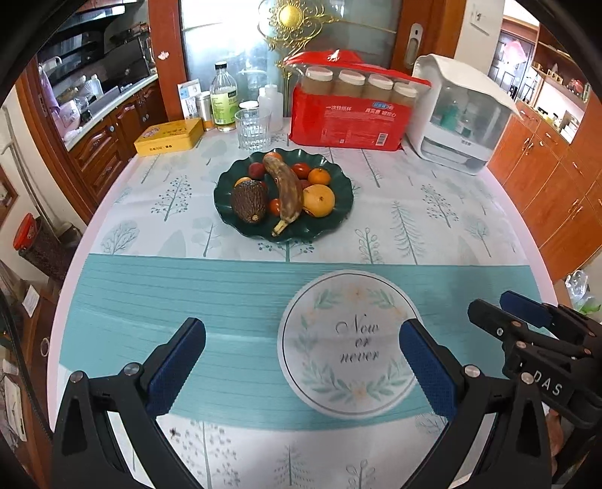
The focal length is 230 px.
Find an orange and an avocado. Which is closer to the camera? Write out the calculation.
Orange: pixel (318, 175), depth: about 39.6 cm
Avocado: pixel (249, 196), depth: about 32.6 cm
Comparison: 32.6 < 39.6
Answer: avocado
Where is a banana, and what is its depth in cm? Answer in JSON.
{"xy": [287, 182], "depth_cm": 33.7}
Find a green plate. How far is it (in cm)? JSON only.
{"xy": [306, 228], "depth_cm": 36.0}
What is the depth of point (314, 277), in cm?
32.4
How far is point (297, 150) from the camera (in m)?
0.451
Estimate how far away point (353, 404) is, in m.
0.231
